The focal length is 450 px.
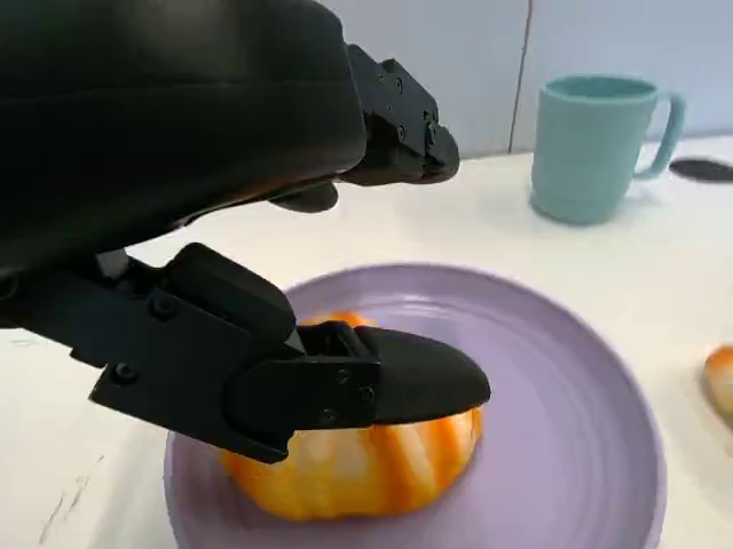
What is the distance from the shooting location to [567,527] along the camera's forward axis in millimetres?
155

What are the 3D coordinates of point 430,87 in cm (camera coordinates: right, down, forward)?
(5.2, -17.1, 40.6)

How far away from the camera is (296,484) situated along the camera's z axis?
0.152 m

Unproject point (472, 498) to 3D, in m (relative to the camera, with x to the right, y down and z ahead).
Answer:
(0.037, 0.084, 0.168)

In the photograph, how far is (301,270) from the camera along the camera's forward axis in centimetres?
30.4

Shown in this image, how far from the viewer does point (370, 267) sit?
254 mm

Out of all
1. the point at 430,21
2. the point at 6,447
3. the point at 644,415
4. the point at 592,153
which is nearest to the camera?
the point at 644,415

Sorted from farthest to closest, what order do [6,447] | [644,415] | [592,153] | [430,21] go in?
[430,21]
[592,153]
[6,447]
[644,415]

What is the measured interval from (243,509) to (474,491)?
87 millimetres

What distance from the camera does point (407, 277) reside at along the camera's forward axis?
0.254 m

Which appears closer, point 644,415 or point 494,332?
point 644,415

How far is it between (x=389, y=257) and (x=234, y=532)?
192 mm

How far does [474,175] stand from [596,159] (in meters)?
0.124

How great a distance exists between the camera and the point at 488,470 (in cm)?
17.7

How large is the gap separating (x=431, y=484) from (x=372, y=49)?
1.142ft

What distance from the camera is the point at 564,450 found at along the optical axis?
7.10 inches

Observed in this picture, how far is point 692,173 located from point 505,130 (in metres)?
0.164

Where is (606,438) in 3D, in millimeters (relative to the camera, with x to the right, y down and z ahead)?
(92, 64, 176)

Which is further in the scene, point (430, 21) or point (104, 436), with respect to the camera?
point (430, 21)

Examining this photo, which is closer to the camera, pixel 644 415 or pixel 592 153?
pixel 644 415

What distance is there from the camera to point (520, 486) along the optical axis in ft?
0.559

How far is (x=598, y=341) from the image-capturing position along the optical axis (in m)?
0.199

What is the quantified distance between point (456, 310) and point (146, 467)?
0.546ft
